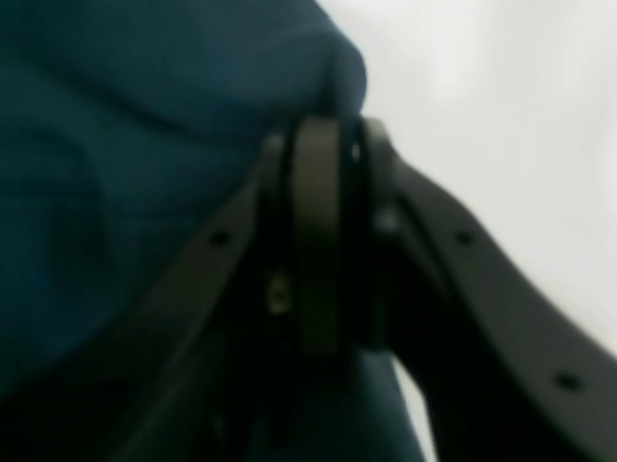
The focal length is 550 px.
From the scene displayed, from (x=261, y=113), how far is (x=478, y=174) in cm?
5.3

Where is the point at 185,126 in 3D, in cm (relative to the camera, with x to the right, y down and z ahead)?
(-2.7, -2.3, 12.2)

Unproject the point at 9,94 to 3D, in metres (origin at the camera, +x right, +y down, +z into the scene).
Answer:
(-0.067, -0.031, 0.126)

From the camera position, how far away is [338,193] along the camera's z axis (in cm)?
9.6

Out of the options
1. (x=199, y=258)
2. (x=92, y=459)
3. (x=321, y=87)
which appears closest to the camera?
(x=92, y=459)

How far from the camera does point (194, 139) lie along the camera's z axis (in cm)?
12.3

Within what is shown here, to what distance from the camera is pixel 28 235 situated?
0.424 feet

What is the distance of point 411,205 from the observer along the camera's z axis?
0.293 feet

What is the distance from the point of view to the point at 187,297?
0.242 feet

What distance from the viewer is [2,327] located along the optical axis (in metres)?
0.131

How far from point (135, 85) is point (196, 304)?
2.69 inches

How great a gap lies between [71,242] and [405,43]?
0.091 m

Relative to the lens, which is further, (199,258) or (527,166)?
(527,166)

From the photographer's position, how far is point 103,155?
124mm

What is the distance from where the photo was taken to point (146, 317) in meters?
0.070

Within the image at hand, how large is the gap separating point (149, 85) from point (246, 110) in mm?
22

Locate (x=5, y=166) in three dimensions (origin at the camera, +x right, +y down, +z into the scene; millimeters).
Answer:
(-68, -15, 128)

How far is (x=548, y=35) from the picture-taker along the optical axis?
12.5cm

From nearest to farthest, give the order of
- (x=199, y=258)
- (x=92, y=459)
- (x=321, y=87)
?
1. (x=92, y=459)
2. (x=199, y=258)
3. (x=321, y=87)

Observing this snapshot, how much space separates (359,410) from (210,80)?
0.074 metres

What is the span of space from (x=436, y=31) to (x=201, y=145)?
0.063 m

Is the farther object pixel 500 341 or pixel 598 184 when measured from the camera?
pixel 598 184

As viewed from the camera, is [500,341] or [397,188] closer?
[500,341]
